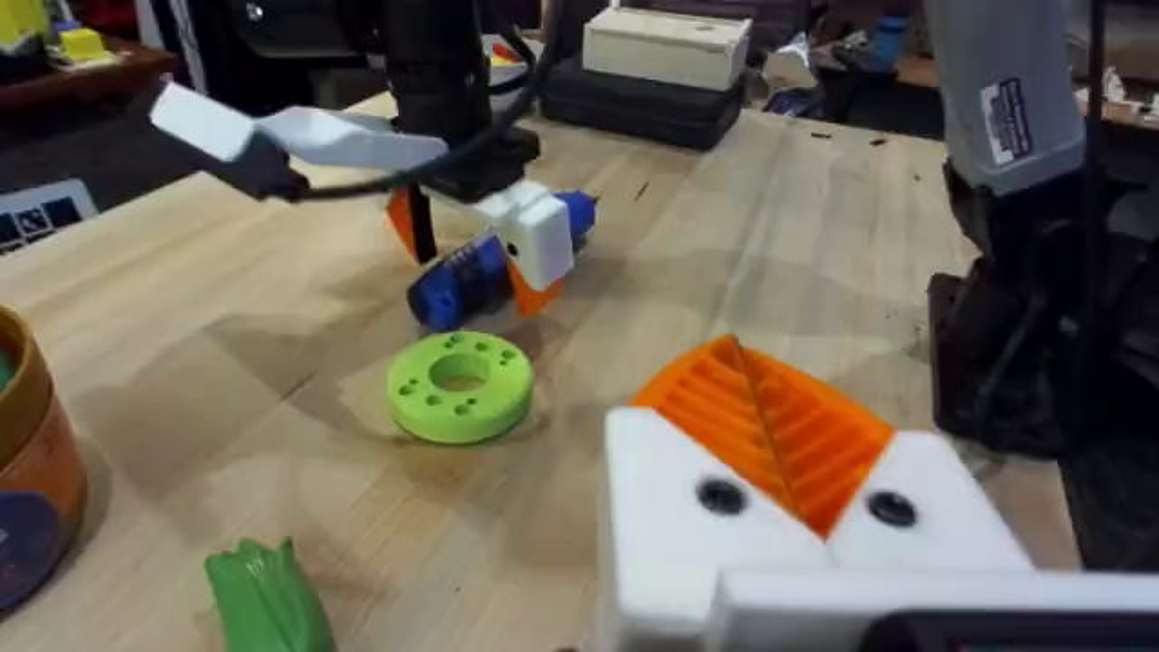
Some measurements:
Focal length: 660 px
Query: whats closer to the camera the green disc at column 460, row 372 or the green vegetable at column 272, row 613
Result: The green vegetable
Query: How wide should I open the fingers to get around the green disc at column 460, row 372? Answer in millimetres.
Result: 85 mm
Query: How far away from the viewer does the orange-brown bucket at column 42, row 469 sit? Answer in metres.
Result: 0.287 m
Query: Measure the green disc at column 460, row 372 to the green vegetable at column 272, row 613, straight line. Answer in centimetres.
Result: 19.0 cm
